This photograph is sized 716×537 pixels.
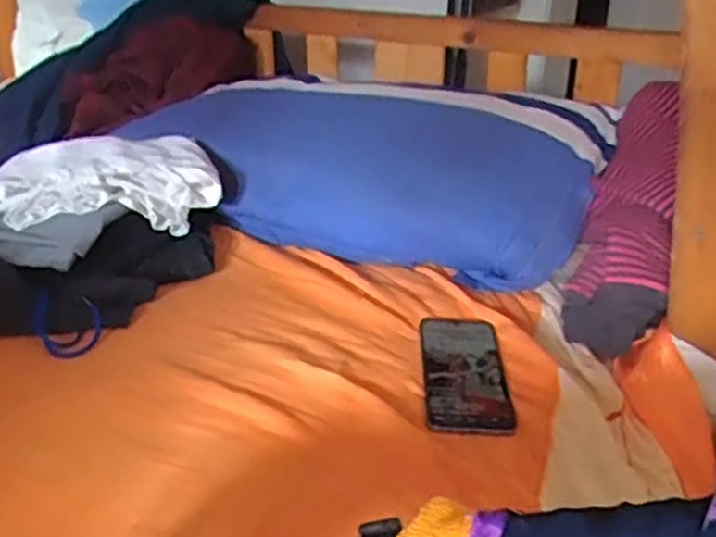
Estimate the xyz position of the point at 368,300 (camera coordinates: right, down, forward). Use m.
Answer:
(0.011, 0.035, 0.823)

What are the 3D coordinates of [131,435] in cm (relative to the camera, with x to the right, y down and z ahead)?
(-18.7, 13.8, 61.1)

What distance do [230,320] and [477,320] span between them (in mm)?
262

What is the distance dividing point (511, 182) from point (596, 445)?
39.9cm

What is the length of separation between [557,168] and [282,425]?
50.3 cm

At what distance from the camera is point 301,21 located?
4.251ft

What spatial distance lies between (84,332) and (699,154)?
598 mm

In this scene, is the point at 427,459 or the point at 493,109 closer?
the point at 427,459

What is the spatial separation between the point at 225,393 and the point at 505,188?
1.465 feet

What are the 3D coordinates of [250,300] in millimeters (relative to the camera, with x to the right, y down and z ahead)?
(-119, 35, 819)

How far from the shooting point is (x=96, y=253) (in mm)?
811

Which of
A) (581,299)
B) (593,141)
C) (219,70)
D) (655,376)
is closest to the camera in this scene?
(655,376)

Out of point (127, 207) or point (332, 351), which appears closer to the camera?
point (332, 351)

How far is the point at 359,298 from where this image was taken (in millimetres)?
829

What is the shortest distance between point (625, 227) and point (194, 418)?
45.0cm

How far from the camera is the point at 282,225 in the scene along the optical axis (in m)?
0.97

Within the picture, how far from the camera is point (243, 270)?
2.915ft

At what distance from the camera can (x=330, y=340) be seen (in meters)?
0.75

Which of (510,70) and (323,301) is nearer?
(323,301)

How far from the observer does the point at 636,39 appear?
100.8 cm

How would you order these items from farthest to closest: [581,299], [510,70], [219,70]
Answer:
[219,70] > [510,70] > [581,299]

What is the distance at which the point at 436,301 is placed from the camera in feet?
2.72

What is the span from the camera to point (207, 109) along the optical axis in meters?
1.11
